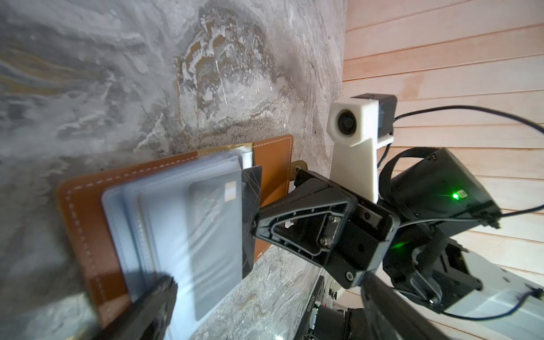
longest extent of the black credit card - 8.3 centimetres.
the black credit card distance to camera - 13.8 centimetres.
